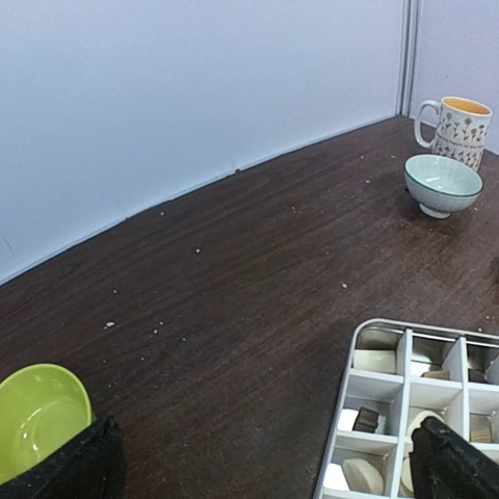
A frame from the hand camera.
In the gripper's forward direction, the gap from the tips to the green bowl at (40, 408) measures 4 inches.
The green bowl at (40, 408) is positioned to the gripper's left.
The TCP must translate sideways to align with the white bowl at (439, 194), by 8 inches to the right.
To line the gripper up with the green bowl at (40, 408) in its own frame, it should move 8 inches to the left and 5 inches down.
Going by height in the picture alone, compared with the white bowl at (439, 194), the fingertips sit lower.
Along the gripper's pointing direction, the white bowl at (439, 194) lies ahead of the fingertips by 13 inches.
